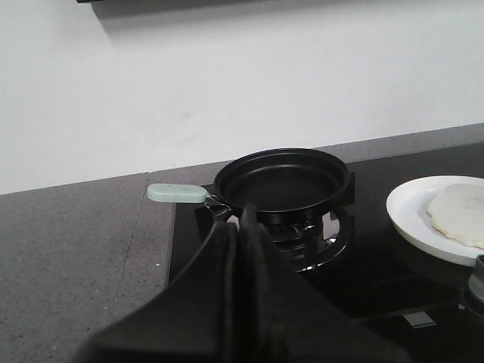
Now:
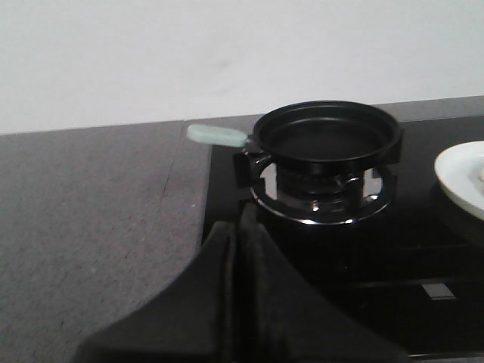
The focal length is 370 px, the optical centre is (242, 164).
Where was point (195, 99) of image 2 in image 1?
[157, 151]
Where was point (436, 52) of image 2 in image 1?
[381, 92]
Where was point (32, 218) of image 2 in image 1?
out of view
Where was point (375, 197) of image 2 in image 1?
[333, 240]
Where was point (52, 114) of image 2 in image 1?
[11, 177]
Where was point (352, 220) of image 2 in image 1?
[312, 266]
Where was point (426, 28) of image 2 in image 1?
[369, 72]
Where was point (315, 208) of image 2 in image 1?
hidden
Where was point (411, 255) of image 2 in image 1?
[371, 298]
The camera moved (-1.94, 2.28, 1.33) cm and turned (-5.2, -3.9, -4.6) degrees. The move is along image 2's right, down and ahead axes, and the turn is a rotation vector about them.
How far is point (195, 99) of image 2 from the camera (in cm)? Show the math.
Match in image 1: (157, 151)
Lens distortion: small
Without the rotation = (157, 151) rotated by (5.2, 3.9, 4.6) degrees = (185, 112)
Parallax in y = 112 - 99 = 13 px
Pixels from centre = 112 - 164 = -52 px
Depth = (focal length × move down - pixels from centre × move ahead) / parallax = (370 × 2.28 - (-52) × 1.33) / 13 = (843.6 - (-69.16)) / 13 = 912.76 / 13 = 70.2 cm
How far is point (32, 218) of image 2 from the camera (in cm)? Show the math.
Match in image 1: out of view, so can't triangulate
Estimated depth ≈ 47.5 cm
